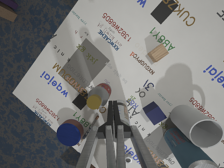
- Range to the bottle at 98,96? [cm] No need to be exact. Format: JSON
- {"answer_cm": 21}
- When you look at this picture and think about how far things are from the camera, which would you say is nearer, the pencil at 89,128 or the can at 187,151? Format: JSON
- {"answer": "can"}
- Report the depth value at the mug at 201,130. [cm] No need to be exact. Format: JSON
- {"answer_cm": 26}
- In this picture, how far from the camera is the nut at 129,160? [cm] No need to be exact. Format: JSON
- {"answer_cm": 35}
